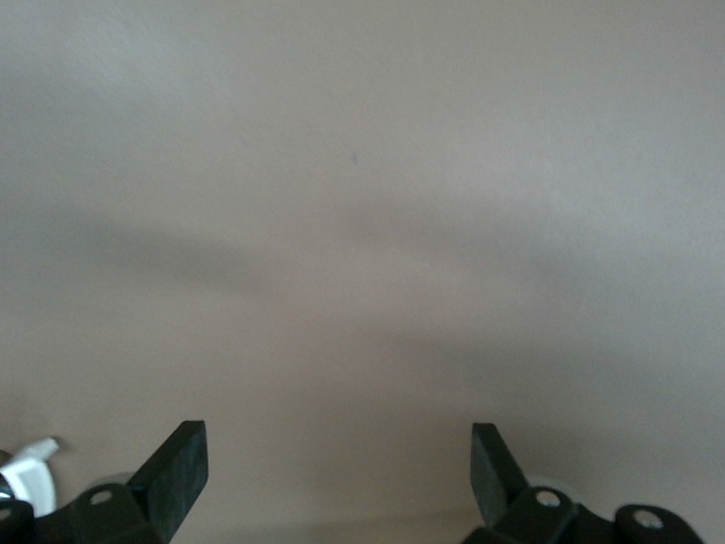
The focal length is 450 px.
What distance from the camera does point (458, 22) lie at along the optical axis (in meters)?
0.283

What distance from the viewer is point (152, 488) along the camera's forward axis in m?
0.114

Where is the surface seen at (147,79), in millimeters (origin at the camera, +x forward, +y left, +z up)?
(279, 133, 119)

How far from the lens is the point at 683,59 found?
0.980ft

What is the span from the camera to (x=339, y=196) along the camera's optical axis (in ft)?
1.006

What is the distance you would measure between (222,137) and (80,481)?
28.9 centimetres

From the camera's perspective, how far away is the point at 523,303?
1.104 ft

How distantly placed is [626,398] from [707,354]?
73 mm

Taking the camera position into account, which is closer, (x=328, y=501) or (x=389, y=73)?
(x=389, y=73)

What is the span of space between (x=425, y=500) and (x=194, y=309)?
249 millimetres

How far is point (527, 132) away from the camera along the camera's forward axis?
304mm

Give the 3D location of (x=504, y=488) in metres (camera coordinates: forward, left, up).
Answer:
(0.114, -0.036, -0.056)

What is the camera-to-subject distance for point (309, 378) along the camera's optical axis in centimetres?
34.1

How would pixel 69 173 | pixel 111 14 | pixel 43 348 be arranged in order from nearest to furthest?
pixel 111 14 → pixel 69 173 → pixel 43 348

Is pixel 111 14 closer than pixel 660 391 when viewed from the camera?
Yes

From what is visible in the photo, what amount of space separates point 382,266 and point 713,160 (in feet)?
0.815

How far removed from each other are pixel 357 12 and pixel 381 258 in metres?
0.157

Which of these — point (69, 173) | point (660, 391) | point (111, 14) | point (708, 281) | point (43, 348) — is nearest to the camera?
point (111, 14)

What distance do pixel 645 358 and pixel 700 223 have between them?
11.2 centimetres

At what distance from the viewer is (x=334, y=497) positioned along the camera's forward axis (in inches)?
14.60

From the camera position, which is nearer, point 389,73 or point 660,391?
point 389,73

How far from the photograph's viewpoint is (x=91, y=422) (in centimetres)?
33.7

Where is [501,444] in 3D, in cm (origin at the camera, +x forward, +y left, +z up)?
(13.3, -4.2, -5.2)
